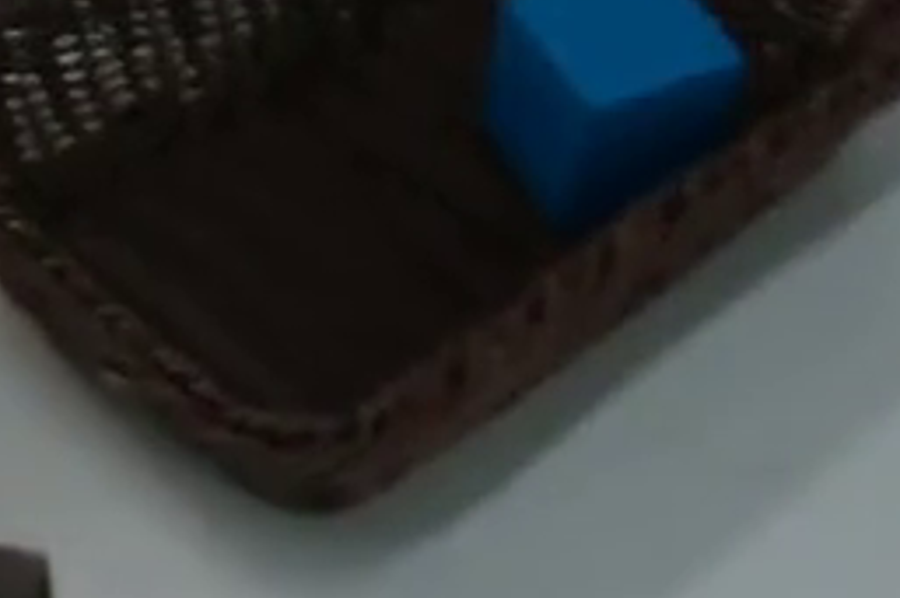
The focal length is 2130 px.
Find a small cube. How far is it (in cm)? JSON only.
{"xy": [618, 75], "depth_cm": 57.4}
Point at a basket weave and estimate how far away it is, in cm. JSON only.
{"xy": [204, 141], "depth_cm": 64.0}
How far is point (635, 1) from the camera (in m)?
0.595
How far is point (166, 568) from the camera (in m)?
0.531
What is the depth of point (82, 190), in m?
0.620
